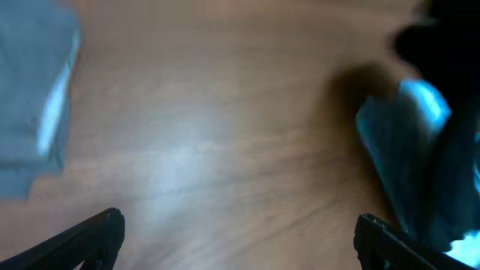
tool-frame planar TCP move to the grey garment seen at 39,22 - 289 millimeters to the left / 65 millimeters up
the grey garment seen at 39,22 depth estimate - 346 millimeters
